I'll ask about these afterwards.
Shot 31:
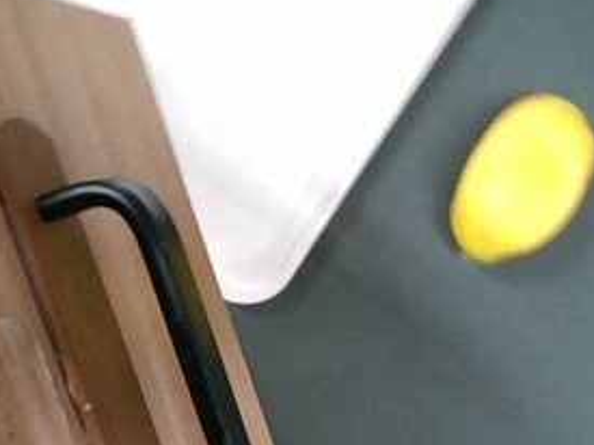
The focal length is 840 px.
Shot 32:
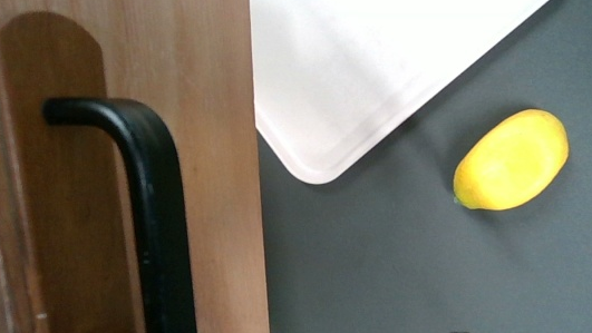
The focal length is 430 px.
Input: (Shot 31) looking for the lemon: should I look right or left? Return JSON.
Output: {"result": "right"}
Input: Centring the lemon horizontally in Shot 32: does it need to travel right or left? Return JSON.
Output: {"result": "left"}
